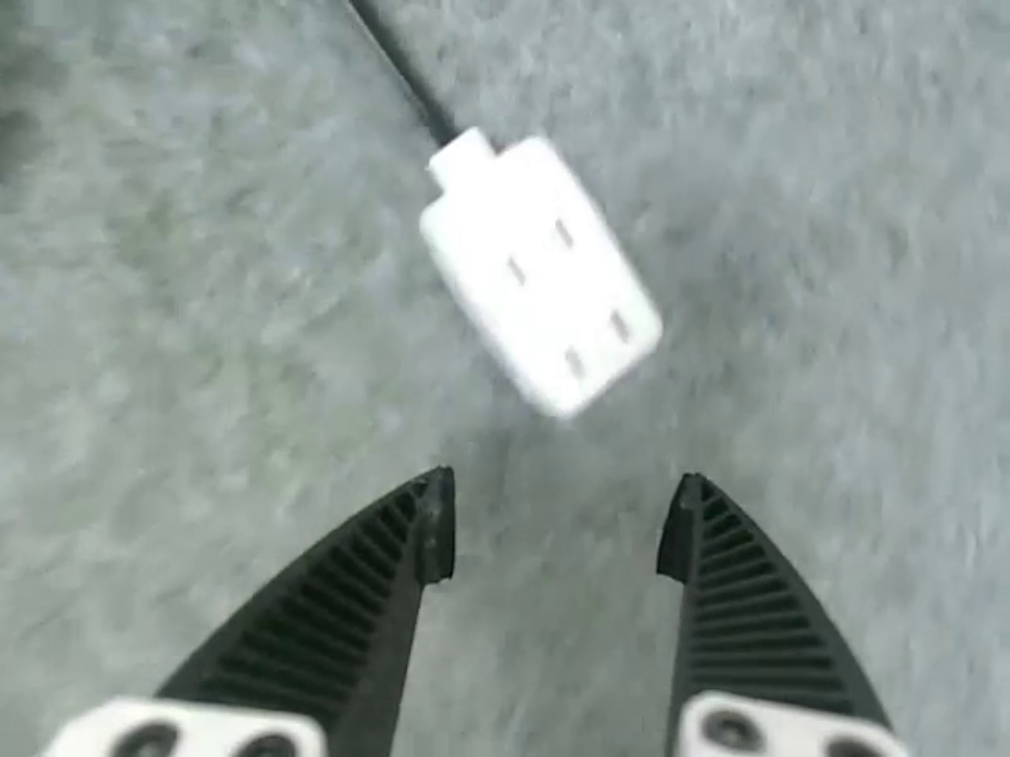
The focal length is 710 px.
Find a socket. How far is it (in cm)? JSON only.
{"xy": [540, 290], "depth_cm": 14.5}
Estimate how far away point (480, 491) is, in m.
0.161
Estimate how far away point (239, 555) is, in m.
0.144
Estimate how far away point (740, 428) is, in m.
0.186
